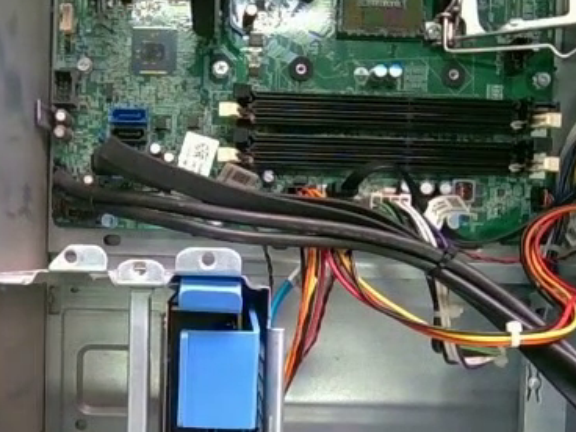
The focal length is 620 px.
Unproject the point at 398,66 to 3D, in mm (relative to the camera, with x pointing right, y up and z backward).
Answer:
(52, 72, -319)

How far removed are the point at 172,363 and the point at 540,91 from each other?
0.814ft

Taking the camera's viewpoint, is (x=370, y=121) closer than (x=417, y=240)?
No

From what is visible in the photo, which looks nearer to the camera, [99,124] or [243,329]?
[243,329]

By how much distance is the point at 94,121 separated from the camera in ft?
0.98

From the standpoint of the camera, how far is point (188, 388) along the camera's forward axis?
156mm

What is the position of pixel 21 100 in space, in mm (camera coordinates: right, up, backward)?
(-111, 48, -252)

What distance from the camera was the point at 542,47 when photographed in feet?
1.03

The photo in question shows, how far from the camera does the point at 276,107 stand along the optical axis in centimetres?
30.3

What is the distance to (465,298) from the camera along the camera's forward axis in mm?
251

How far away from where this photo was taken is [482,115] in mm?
318

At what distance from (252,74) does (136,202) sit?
103 mm

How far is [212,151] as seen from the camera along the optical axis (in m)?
0.27

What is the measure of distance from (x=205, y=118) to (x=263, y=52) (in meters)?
0.04

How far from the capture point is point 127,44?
0.994ft

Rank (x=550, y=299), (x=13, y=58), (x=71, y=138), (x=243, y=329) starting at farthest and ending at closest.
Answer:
1. (x=71, y=138)
2. (x=550, y=299)
3. (x=13, y=58)
4. (x=243, y=329)

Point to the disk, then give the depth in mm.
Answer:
(218,378), 157 mm

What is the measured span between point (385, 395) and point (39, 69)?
0.771 ft
